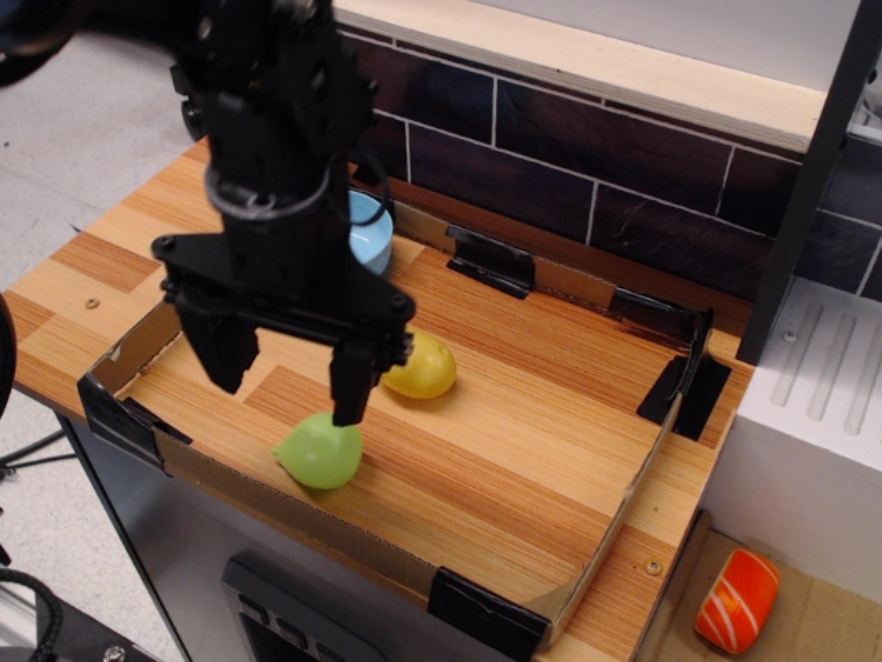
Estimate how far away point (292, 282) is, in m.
0.29
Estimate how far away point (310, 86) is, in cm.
23.7
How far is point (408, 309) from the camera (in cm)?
29.6
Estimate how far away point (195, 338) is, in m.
0.33
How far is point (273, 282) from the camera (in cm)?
29.3
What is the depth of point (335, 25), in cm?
23.5
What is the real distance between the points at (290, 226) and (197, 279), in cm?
6.5
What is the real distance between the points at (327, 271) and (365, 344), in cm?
3.1
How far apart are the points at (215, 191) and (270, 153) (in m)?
0.03
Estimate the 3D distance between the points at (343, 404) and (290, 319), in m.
0.04
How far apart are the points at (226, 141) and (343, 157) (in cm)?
5.2
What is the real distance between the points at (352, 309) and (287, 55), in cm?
9.9
